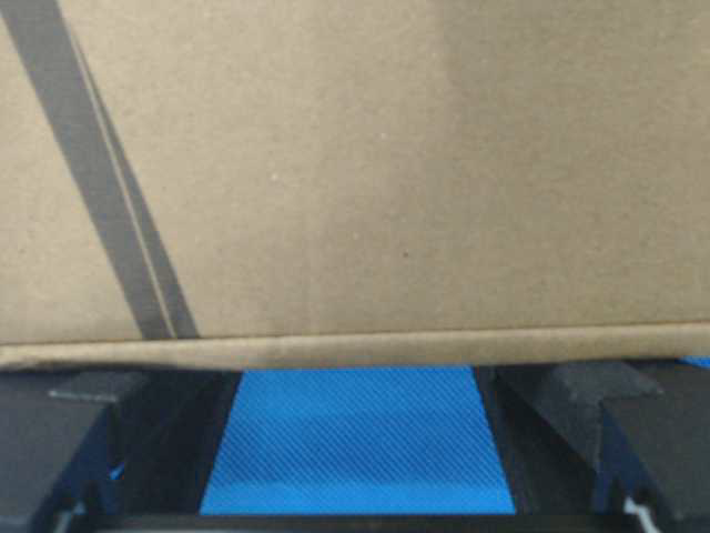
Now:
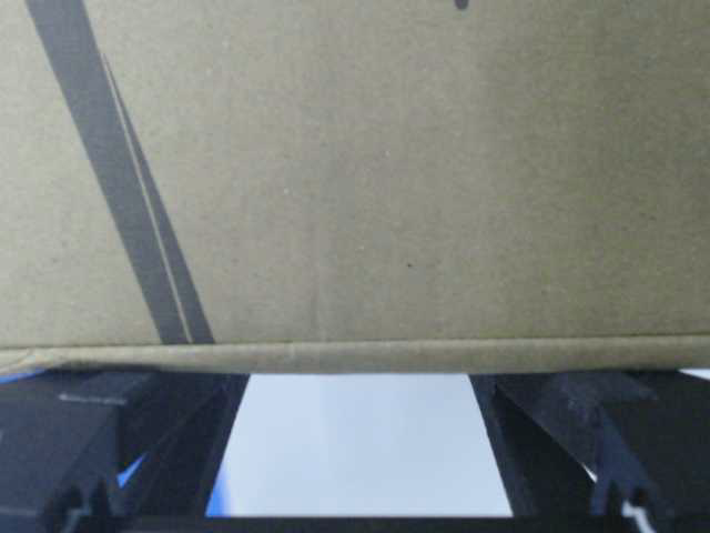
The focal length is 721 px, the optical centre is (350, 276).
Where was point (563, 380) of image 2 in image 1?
on the gripper
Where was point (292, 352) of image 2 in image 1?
moved
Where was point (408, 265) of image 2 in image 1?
moved
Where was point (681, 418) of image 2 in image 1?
on the gripper
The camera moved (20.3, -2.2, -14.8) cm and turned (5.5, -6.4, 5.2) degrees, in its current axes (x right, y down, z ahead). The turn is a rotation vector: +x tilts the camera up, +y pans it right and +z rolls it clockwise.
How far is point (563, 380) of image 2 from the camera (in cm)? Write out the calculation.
Match in image 1: it moves with the camera, so can't triangulate
Estimated depth ≈ 9.8 cm
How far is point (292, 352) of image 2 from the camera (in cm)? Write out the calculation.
Match in image 1: it moved, so can't triangulate
Estimated depth ≈ 9.9 cm
